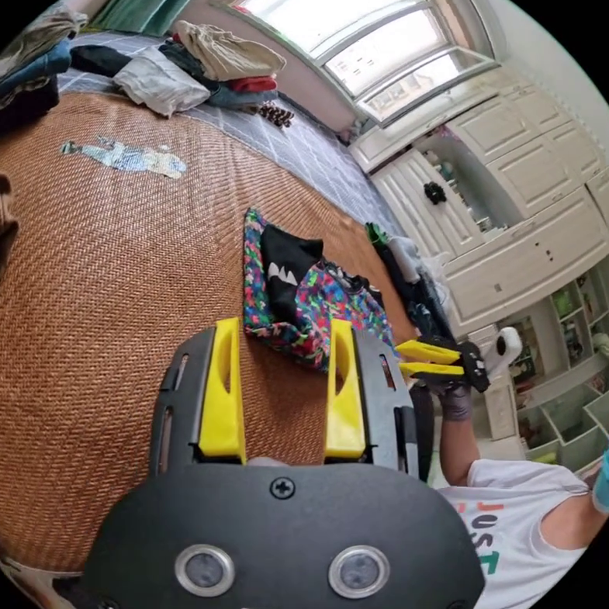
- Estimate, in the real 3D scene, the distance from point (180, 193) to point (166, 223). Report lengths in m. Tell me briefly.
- About 0.099 metres apart.
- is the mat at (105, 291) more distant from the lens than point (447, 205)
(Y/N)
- N.
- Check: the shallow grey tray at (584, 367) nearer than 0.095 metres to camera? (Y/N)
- I can't answer that: there isn't a shallow grey tray in the photo.
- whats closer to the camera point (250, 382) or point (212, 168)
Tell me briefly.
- It looks like point (250, 382) is nearer.
